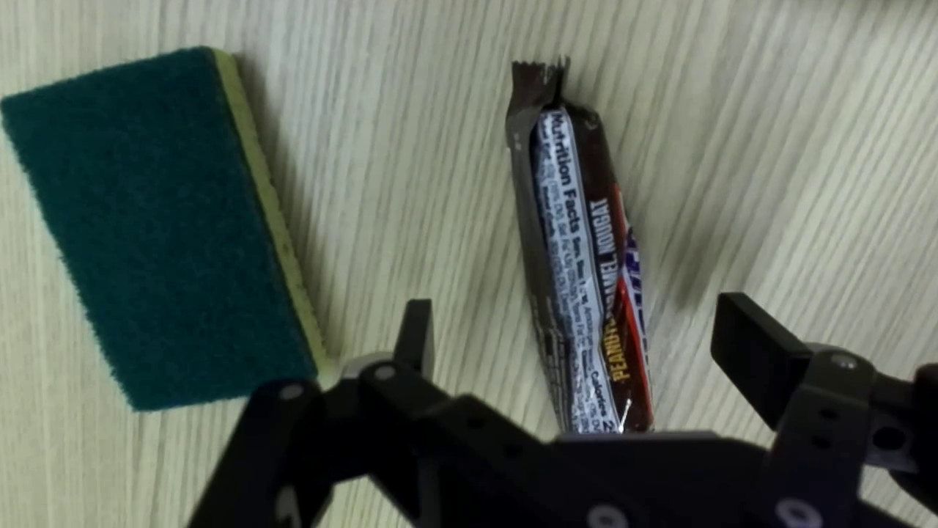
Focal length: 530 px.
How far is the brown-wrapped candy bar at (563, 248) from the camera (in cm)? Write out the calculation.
Real span ≈ 3.5 cm
Opposite edges: (523, 254), (635, 238)
Apparent span = √((635 - 523)² + (254 - 238)²) = 113 px
Depth = focal length · real span / apparent span = 530 · 3.5 / 113 = 16.4 cm
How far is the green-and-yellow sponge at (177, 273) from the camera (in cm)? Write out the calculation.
Real span ≈ 10.9 cm
Opposite edges: (110, 67), (219, 400)
Apparent span = √((219 - 110)² + (400 - 67)²) = 350 px
Depth = focal length · real span / apparent span = 530 · 10.9 / 350 = 16.5 cm
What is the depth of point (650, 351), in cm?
18.4
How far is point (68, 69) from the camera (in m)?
0.172
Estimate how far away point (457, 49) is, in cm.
16.2
